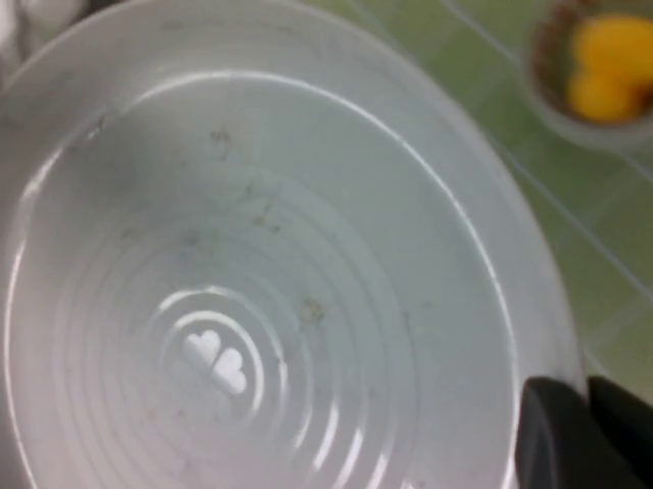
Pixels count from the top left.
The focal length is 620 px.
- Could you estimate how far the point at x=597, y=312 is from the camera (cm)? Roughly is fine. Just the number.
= 32
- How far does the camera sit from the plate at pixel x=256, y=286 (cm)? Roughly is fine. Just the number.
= 18
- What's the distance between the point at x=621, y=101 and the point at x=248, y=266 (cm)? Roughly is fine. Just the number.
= 24
